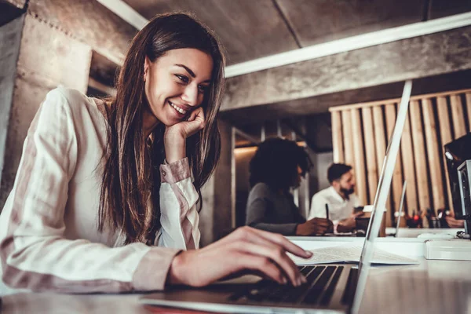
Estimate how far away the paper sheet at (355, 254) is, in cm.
92.5
